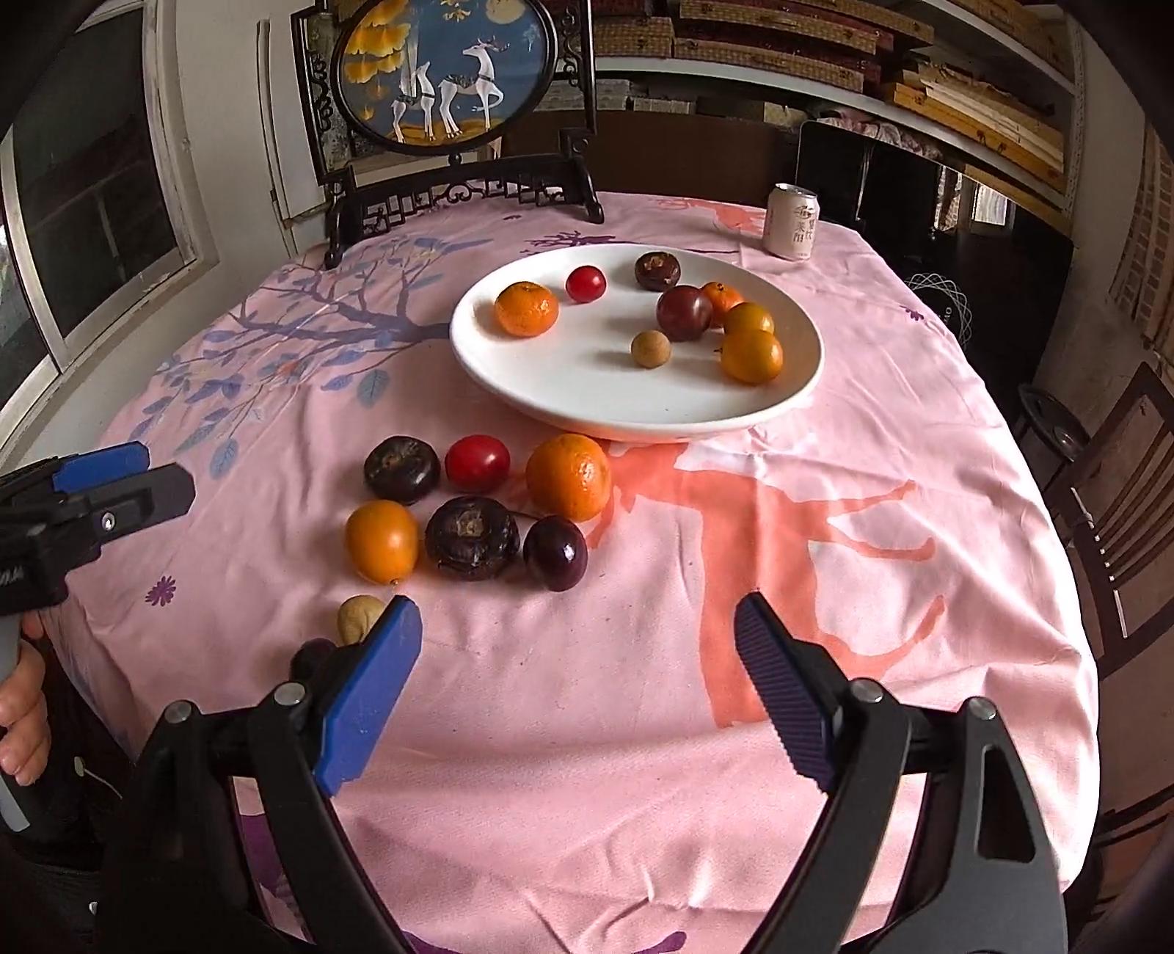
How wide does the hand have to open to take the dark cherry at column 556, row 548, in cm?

For the dark cherry at column 556, row 548, the width is 2.6 cm.

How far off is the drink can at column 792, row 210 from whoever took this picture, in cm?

The distance from the camera to the drink can at column 792, row 210 is 41.4 cm.

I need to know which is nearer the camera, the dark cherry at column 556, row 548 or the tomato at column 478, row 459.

Comparing how far the dark cherry at column 556, row 548 and the tomato at column 478, row 459 are from the camera, the nearer is the dark cherry.

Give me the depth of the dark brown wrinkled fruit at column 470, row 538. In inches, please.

From the viewpoint of this photo, the dark brown wrinkled fruit at column 470, row 538 is 7.4 in away.

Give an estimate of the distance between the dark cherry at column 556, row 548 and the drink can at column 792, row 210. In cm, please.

In the real scene, the dark cherry at column 556, row 548 and the drink can at column 792, row 210 are separated by 48.6 cm, point to point.

